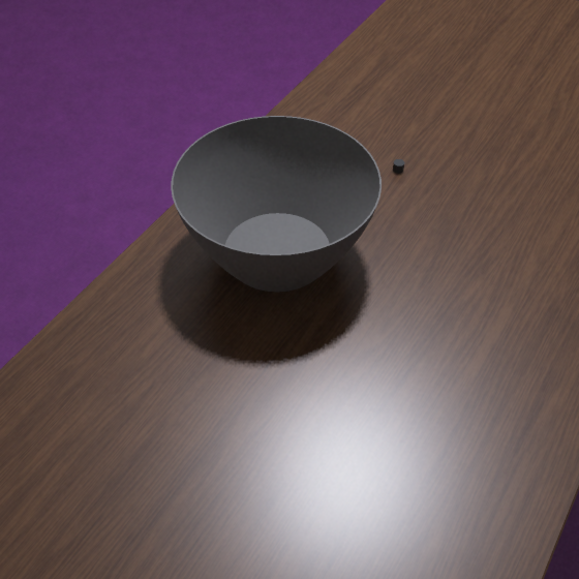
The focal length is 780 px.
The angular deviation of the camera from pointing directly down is 41°.
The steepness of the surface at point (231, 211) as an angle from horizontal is 60°.
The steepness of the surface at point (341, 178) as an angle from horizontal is 66°.
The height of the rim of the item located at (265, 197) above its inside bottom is 121 mm.
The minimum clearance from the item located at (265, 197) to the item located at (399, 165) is 138 mm.
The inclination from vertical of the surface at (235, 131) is 12°.
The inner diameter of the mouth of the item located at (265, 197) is 246 mm.
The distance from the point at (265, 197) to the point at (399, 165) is 208 mm.
